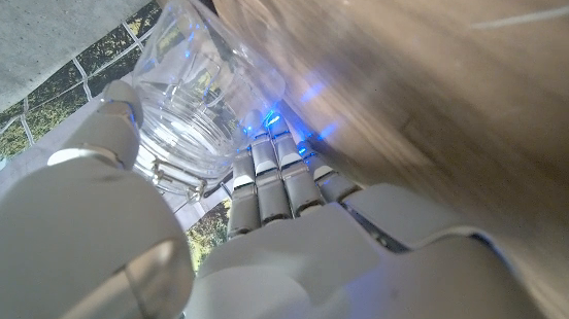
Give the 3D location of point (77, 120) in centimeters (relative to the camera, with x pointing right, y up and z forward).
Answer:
(-59.0, 10.1, 61.5)

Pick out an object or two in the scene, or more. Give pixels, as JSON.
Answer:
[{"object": "jar", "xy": [188, 102]}]

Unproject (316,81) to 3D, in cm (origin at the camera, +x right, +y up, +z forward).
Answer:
(1.7, 3.8, 12.6)

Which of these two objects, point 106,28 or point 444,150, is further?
point 106,28

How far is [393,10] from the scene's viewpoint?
67mm

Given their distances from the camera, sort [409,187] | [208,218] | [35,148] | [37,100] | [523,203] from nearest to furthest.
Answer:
[523,203] < [409,187] < [208,218] < [35,148] < [37,100]

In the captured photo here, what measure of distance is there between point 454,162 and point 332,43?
6.0 centimetres

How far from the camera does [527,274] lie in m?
0.079

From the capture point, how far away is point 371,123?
10.5 cm

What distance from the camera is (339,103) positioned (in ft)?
0.388

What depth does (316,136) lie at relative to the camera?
0.556 feet

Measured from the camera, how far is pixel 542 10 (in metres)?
0.044

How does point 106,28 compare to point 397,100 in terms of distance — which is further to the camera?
point 106,28

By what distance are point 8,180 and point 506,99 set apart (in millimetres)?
954

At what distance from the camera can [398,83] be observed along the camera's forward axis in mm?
80

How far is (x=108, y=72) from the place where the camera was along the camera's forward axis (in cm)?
68.1

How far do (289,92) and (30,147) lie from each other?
844 millimetres

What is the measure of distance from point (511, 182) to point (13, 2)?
1.015 meters
